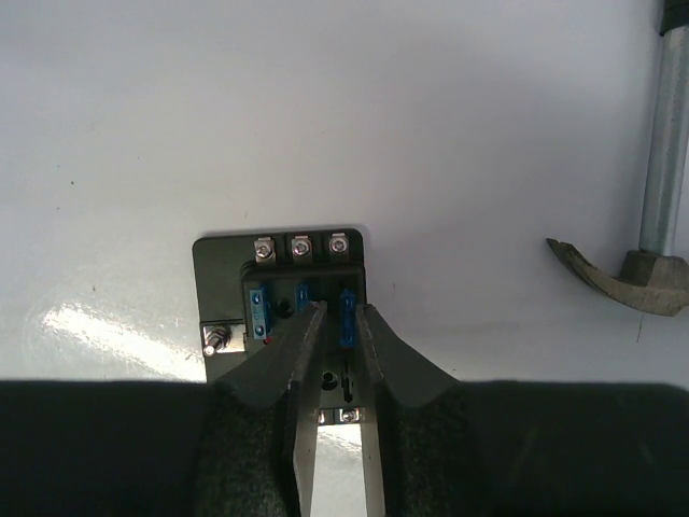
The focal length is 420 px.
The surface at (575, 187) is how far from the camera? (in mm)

175 mm

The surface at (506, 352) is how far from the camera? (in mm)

184 mm

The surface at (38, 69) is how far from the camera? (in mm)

163 mm

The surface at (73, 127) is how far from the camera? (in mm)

166 mm

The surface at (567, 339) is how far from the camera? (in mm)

184 mm

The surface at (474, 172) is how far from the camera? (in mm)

173 mm

